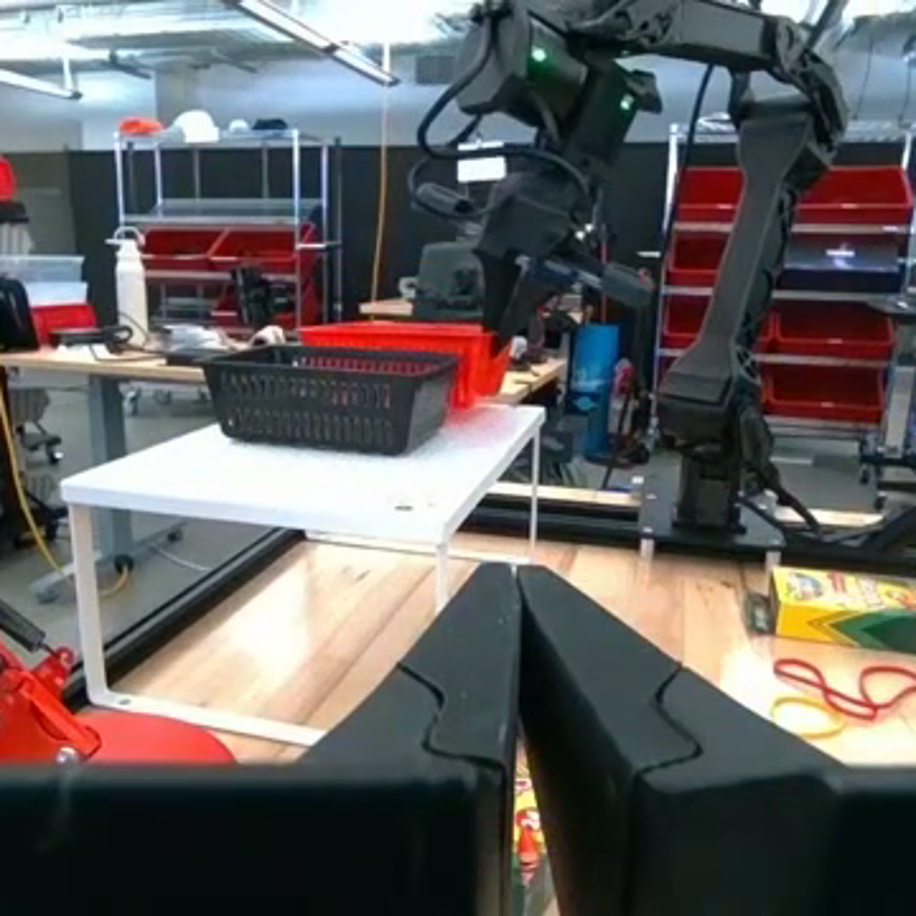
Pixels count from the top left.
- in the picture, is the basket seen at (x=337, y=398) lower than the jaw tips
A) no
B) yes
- A)
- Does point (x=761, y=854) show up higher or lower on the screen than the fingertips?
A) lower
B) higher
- A)
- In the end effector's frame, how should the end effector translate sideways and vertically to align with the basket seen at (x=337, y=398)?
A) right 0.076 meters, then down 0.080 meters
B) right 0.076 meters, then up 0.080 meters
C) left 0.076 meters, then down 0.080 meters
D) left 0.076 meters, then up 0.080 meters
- C)
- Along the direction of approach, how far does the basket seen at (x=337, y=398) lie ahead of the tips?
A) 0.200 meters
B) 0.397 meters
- B)
